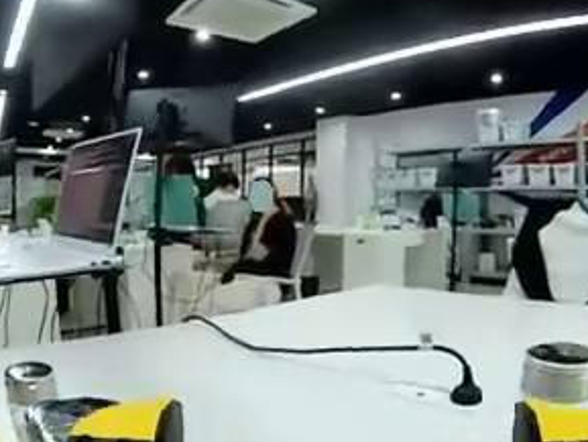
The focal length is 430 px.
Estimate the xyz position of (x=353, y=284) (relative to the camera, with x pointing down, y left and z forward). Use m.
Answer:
(0.540, -0.497, 3.624)

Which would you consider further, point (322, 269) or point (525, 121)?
point (525, 121)

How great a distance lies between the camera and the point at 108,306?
90.5 centimetres

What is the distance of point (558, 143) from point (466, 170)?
1721 mm

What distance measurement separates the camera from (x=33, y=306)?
1.48m

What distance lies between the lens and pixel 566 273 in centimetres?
93.6

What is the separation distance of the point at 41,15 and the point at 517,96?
5.53m

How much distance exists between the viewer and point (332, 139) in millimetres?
5957

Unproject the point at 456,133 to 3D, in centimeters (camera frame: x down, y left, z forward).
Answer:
(-118.5, -217.0, 541.2)

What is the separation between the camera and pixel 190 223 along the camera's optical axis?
1.99 meters

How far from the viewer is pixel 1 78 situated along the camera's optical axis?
173.74 inches

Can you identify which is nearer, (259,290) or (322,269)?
(259,290)

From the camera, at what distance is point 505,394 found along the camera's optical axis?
1.402ft

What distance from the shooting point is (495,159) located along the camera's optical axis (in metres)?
5.00

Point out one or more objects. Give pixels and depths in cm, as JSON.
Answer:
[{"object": "plug", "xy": [466, 390], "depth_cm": 41.5}]

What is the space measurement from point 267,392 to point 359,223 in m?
3.84

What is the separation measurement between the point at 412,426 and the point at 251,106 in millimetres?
5795

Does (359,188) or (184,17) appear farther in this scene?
(359,188)
